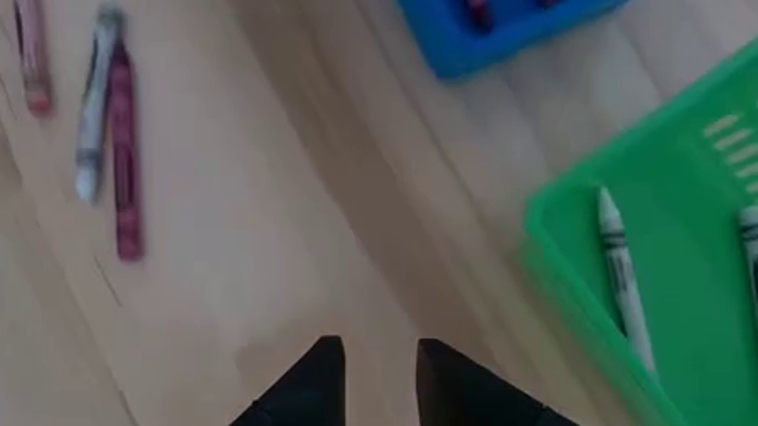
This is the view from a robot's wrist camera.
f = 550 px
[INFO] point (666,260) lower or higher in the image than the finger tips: higher
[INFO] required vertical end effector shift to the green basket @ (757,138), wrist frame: up: 2.9 cm
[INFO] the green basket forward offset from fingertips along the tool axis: 11.2 cm
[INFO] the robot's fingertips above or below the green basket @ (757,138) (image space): below
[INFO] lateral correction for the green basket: right: 14.8 cm
